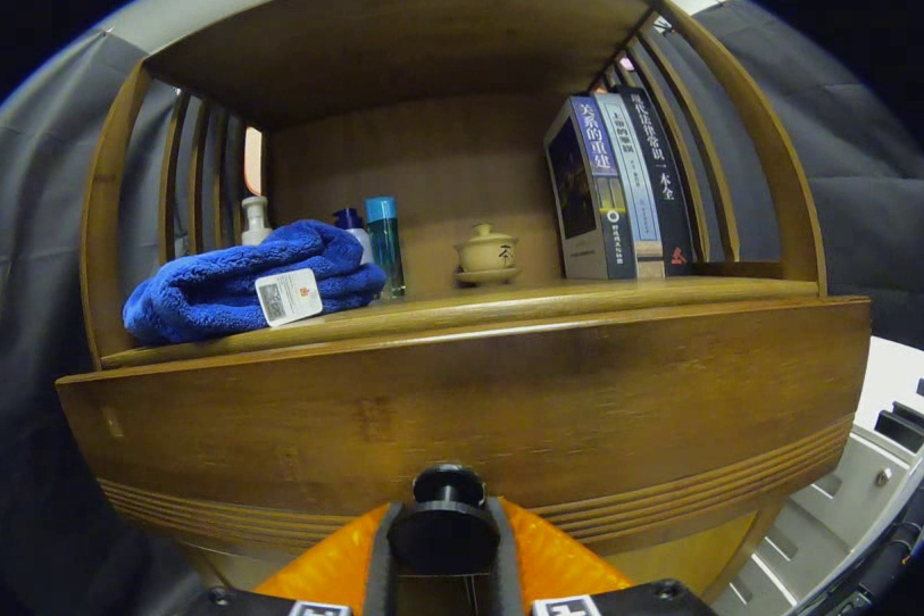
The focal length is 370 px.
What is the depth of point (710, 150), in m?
0.239
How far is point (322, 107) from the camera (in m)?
0.469
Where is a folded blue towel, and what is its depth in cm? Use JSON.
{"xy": [241, 284], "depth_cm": 20.3}
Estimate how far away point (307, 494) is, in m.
0.159
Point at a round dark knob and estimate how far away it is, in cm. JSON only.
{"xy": [446, 529], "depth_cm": 10.9}
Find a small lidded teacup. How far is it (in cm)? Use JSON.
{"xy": [487, 254], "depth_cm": 45.7}
